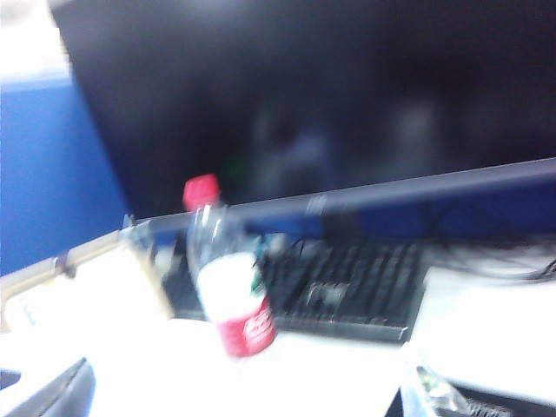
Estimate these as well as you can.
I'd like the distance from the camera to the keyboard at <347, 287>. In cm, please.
48cm
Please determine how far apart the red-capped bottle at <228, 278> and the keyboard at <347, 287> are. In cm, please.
16cm
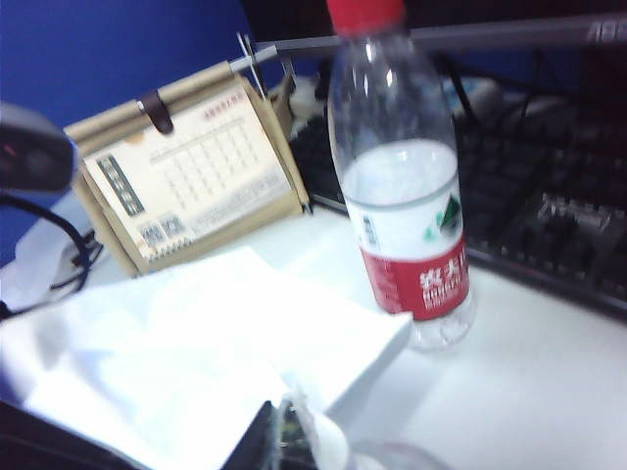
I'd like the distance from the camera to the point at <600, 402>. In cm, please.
24cm
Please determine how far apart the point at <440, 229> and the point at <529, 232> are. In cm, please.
10cm
